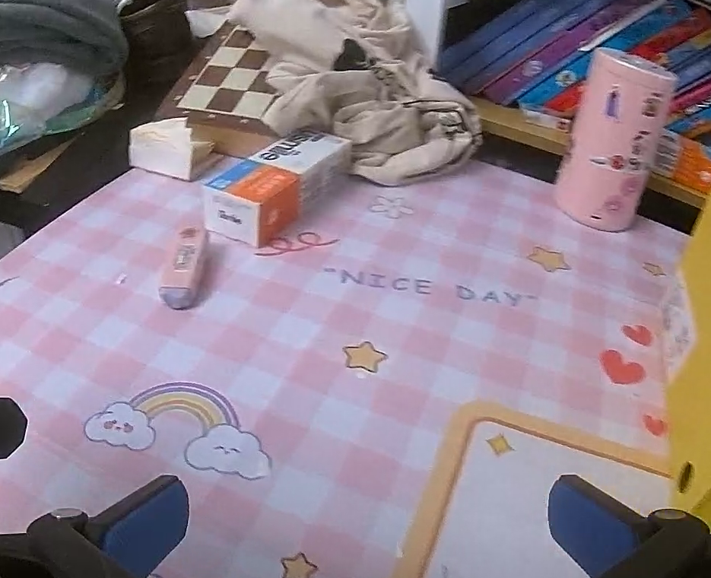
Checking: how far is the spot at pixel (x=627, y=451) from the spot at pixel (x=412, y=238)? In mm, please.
It comes to 239 millimetres.
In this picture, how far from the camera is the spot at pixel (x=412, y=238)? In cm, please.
The camera is 45.9 centimetres from the spot at pixel (x=412, y=238).
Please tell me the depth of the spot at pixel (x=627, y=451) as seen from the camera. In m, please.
0.302 metres, roughly.
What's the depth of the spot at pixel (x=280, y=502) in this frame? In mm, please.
About 260 millimetres.
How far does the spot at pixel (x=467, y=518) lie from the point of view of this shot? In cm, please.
Estimated at 26.2 centimetres.
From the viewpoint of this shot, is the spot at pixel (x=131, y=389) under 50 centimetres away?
yes
